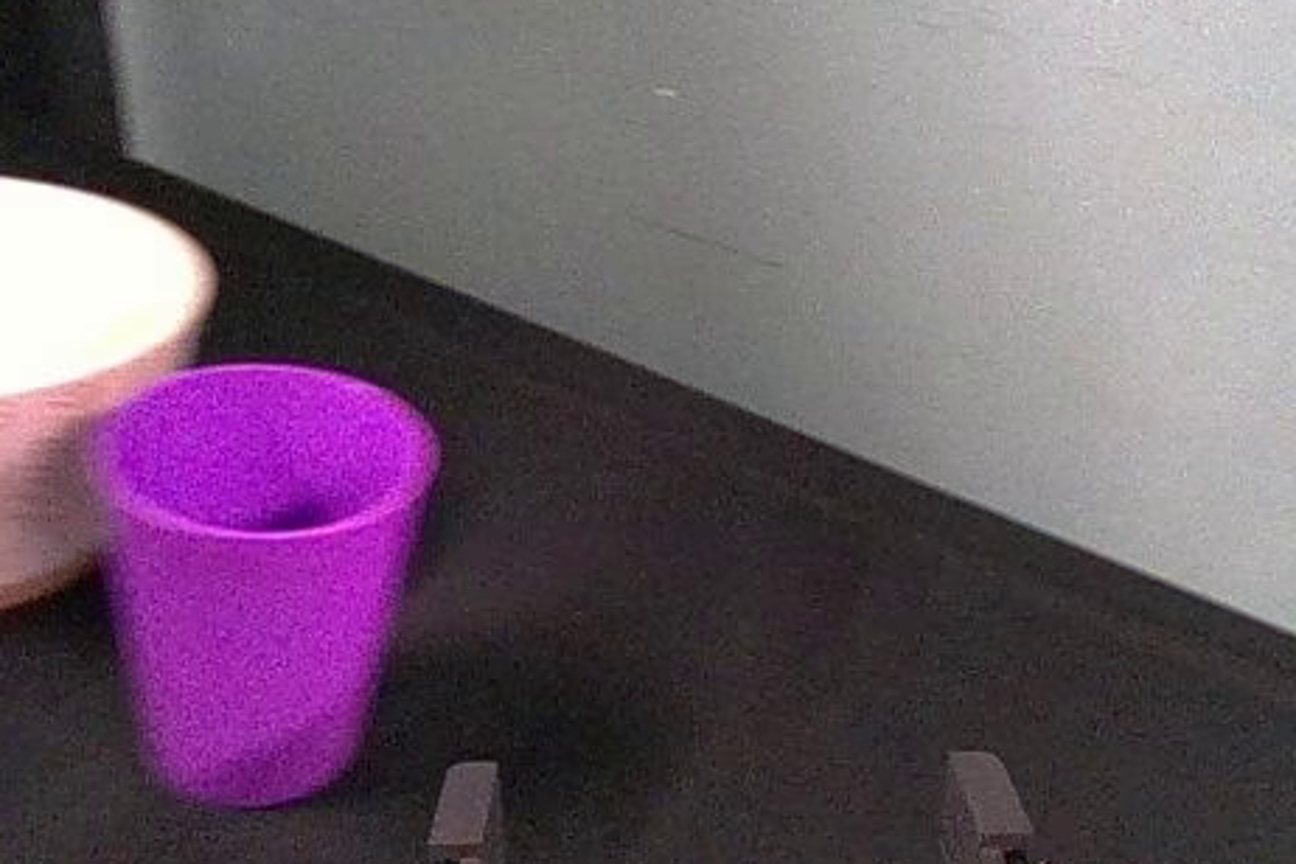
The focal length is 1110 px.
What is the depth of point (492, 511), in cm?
36.9
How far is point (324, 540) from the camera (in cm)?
20.2
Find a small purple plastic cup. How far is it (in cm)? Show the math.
Position in the image: (265, 486)
Edges: (265, 366), (265, 803)
Size in the image = 803 - 366 = 437 px
Physical size ≈ 9.8 cm
Distance = focal length * physical size / size in the image = 1110 * 9.8 / 437 = 24.9 cm
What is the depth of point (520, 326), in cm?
47.6
